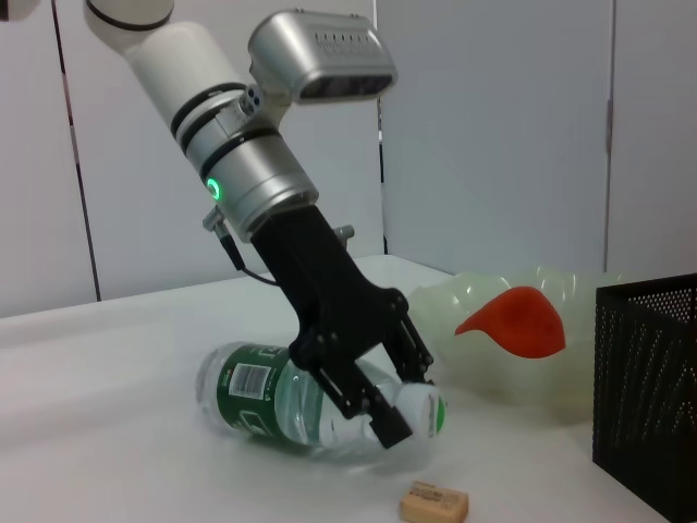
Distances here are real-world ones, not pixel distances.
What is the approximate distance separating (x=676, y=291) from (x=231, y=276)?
24.85 inches

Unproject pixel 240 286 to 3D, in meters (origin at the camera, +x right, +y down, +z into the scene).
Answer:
(-0.150, 0.030, 0.855)

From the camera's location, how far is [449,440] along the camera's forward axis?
43.8 cm

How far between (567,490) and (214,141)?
282 millimetres

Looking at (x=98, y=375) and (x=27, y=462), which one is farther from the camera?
(x=98, y=375)

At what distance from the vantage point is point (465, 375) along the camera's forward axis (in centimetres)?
49.9

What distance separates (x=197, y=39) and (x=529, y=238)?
44.2cm

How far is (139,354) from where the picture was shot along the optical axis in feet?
2.06

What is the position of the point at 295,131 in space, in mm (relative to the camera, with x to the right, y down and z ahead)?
(-83, -180, 904)

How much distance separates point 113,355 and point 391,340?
0.35 m

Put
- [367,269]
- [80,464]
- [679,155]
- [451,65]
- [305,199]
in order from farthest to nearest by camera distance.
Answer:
1. [367,269]
2. [451,65]
3. [679,155]
4. [80,464]
5. [305,199]

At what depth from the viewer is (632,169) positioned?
0.59m

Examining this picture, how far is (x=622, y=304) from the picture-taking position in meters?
0.36

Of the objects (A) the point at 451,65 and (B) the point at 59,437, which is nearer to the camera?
(B) the point at 59,437

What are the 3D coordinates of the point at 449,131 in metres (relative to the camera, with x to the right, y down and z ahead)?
(0.115, -0.162, 0.812)

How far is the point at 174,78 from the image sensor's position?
383mm

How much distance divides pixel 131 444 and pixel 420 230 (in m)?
0.54

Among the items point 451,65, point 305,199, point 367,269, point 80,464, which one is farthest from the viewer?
point 367,269

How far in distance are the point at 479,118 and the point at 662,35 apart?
0.24 metres

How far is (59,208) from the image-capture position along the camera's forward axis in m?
0.81

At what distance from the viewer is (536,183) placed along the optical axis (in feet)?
2.28

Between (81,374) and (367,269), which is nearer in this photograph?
(81,374)

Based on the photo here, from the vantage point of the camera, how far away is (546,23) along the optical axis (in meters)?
0.65
